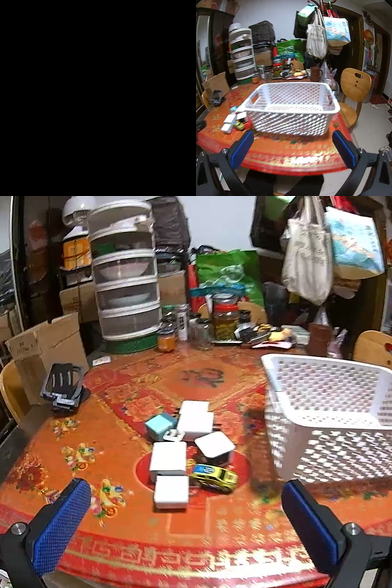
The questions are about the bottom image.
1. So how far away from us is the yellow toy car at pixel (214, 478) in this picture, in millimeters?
294
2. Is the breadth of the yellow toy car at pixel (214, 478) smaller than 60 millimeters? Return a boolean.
True
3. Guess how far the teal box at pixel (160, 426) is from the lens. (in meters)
0.388
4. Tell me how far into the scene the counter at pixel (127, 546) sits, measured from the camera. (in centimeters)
24.1
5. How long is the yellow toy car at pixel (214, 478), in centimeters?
6.5
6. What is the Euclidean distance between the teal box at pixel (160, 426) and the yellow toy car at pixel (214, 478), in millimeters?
140
